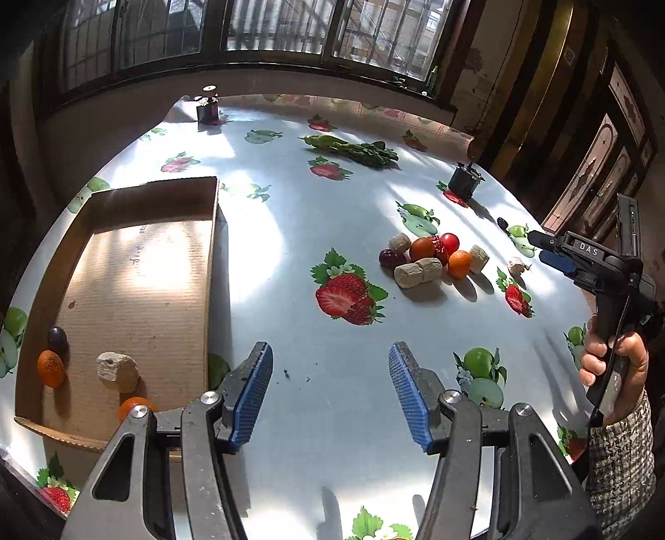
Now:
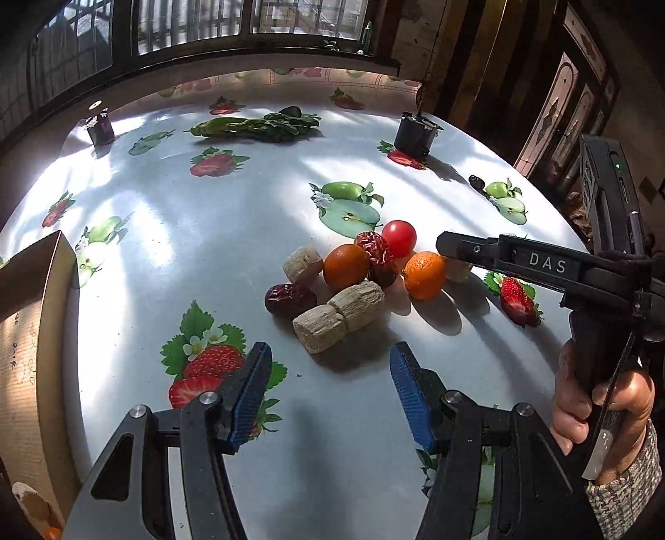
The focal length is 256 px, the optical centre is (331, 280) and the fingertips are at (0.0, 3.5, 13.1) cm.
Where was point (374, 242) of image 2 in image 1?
[438, 241]
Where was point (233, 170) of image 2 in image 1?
[344, 179]
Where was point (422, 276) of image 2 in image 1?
[458, 262]
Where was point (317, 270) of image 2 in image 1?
[407, 248]
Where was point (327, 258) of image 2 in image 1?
[414, 242]
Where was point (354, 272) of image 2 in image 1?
[427, 252]
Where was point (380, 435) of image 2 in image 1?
[435, 339]
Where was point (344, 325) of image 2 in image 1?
[422, 275]
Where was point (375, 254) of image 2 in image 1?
[438, 247]
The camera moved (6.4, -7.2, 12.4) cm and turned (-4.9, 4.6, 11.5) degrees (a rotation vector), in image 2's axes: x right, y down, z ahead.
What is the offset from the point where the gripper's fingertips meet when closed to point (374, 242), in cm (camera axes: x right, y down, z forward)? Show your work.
Same point in image 1: (438, 241)
Lens distortion: too large to triangulate
Depth ≈ 18.5 cm
Right of the camera = (x − centre x) × depth / focal length = (374 − 331) × 18.5 / 256 = 3.1 cm
Down from the camera = (y − centre y) × depth / focal length = (242 − 280) × 18.5 / 256 = -2.7 cm
From the fingertips = (right, down, depth) − fingertips = (3.1, -2.7, 18.5) − (0.0, 3.5, 13.1) = (3.1, -6.2, 5.4) cm
Between the fingers? no
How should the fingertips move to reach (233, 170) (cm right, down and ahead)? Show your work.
Same point in image 1: (344, 179)
Lens distortion: too large to triangulate
Depth ≈ 26.0 cm
Right of the camera ≈ -11.3 cm
Down from the camera ≈ -12.6 cm
From the fingertips = (right, down, depth) − fingertips = (-11.3, -12.6, 26.0) − (0.0, 3.5, 13.1) = (-11.3, -16.1, 12.9) cm
Between the fingers? no
